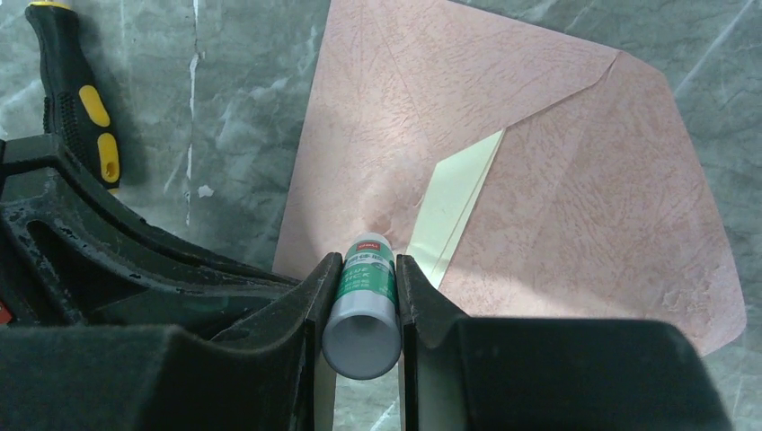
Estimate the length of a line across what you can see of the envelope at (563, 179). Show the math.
True size ≈ 17.3 cm
Edges: (304, 124), (717, 212)
Size in the image = √((717 - 304)² + (212 - 124)²) = 422 px
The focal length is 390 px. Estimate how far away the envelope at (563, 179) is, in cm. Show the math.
Depth = focal length × true size / size in the image = 390 × 17.3 / 422 = 16.0 cm
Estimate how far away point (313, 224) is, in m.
0.184
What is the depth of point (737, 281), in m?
0.159
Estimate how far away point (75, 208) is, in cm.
10.0
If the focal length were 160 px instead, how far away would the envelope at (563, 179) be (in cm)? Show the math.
Depth = focal length × true size / size in the image = 160 × 17.3 / 422 = 6.6 cm
